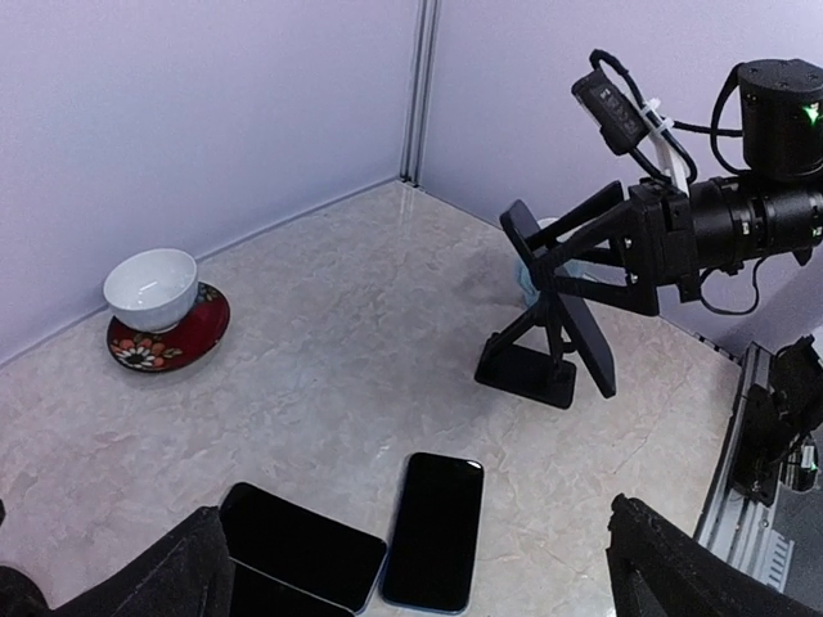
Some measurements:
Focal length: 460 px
Up/down to aim the fingers at the black phone @ column 430, row 566 (camera frame) - Down
TCP lateral offset to the black phone @ column 430, row 566 - Right: 1.4cm
fingertip plane to the black phone @ column 430, row 566 - 14.1cm
